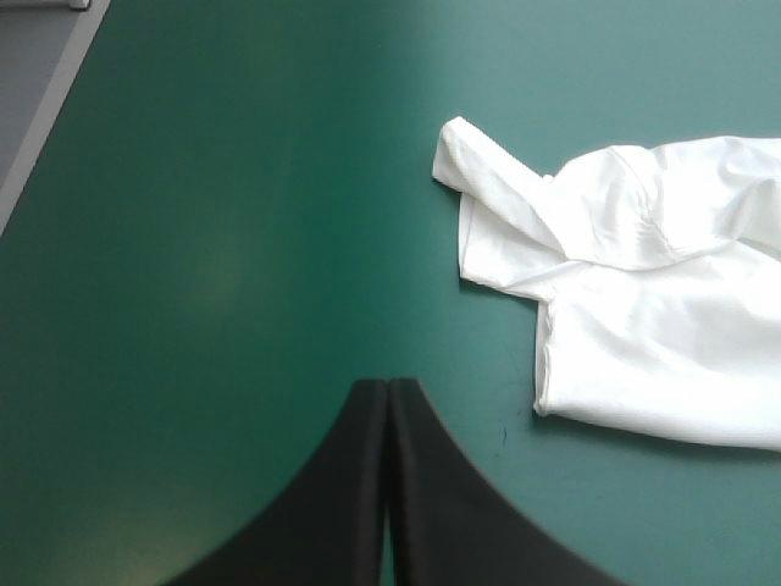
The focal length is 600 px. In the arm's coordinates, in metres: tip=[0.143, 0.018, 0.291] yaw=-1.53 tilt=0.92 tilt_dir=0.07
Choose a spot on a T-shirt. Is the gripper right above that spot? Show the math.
T-shirt: at (633, 305)
Where the gripper would land: (411, 554)
Gap right in the picture ≈ 0.144 m
Gap up in the picture ≈ 0.133 m
Picture right, in the arm's axes = (cos(yaw), sin(yaw)) = (cos(-1.53), sin(-1.53)) = (0.041, -0.999)
Picture up, in the arm's axes = (-sin(yaw), cos(yaw)) = (0.999, 0.041)
Move = gap right · picture right + gap up · picture up = 0.144 · (0.041, -0.999) + 0.133 · (0.999, 0.041) = (0.139, -0.138) m
Target = tip + move = (0.143, 0.018) + (0.139, -0.138) = (0.282, -0.120) m
Distance to move = √(0.139² + (-0.138)²) = 0.196 m
Lined up (within 0.02 m)? 0.196 ≥ 0.02, so no
